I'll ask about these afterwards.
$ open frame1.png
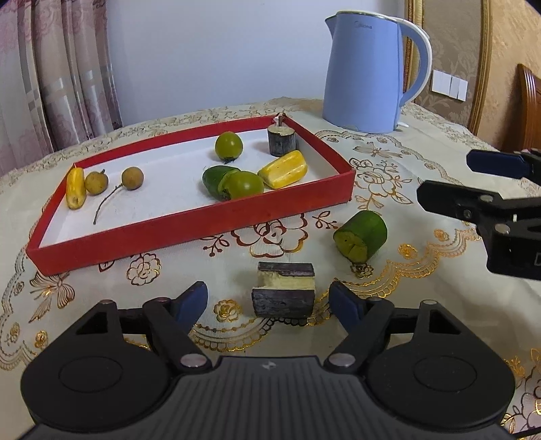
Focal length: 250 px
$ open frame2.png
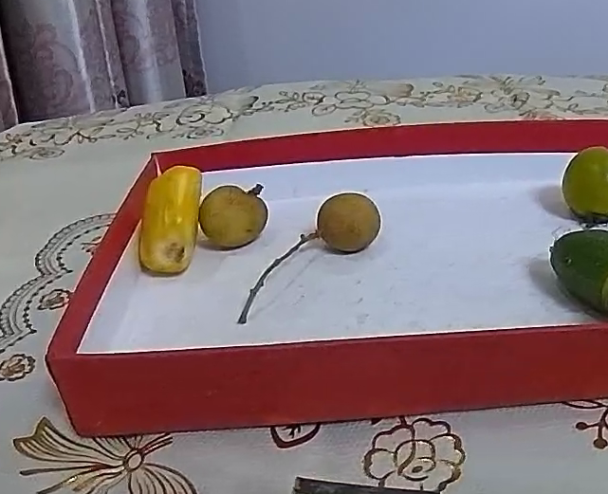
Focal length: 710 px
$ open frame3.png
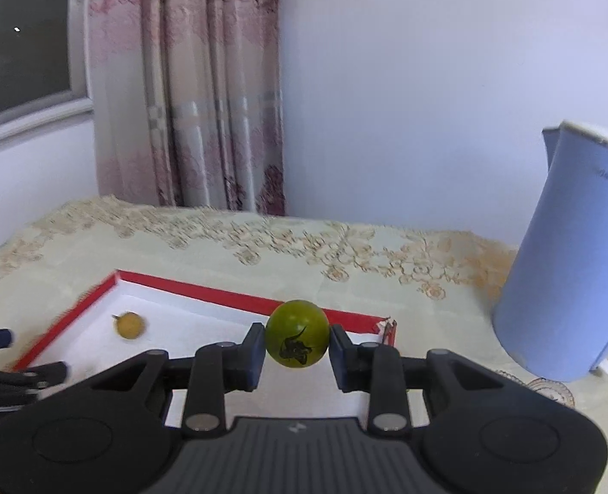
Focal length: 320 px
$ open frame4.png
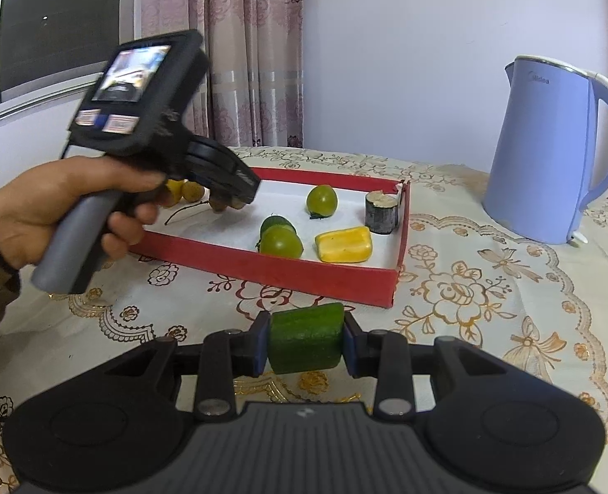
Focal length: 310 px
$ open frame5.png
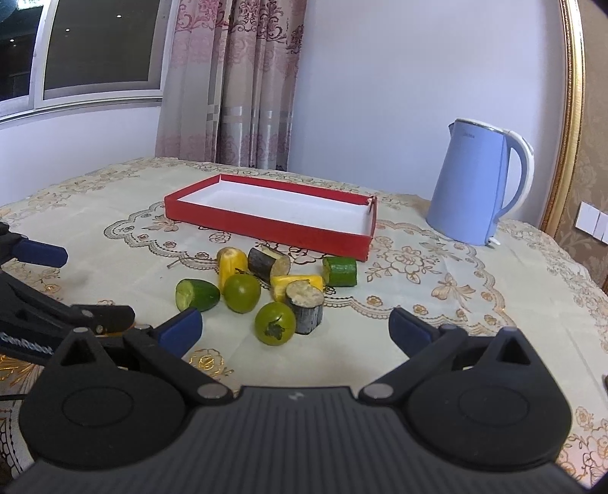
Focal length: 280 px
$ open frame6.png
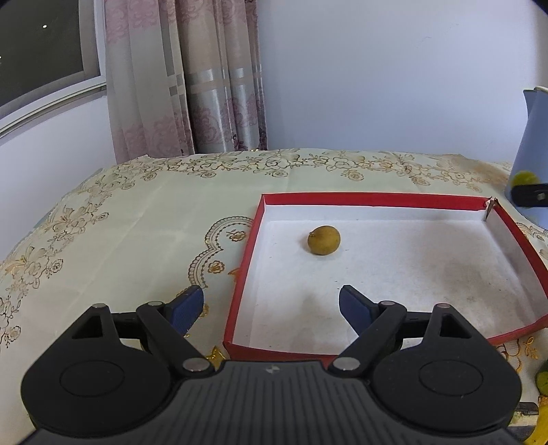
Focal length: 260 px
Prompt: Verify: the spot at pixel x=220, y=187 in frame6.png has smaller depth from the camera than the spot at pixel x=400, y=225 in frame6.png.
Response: No

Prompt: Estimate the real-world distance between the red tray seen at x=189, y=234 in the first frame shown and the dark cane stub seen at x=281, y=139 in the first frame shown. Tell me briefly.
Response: Roughly 17.0 cm.

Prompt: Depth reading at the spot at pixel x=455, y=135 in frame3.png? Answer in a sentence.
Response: It's about 84.5 cm away.

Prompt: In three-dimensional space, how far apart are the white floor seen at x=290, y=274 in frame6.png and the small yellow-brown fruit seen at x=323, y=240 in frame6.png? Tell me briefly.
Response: roughly 4.4 cm

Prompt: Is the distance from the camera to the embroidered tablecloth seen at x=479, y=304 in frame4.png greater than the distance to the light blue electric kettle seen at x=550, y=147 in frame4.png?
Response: No

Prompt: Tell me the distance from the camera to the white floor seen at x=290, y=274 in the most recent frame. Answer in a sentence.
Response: The depth is 23.3 cm.

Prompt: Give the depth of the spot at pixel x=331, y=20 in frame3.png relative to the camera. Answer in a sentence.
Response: The spot at pixel x=331, y=20 in frame3.png sits about 89.0 cm away.

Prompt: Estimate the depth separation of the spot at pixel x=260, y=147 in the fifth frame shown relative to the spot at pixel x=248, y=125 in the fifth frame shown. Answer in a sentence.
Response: My estimate is 17.1 cm.

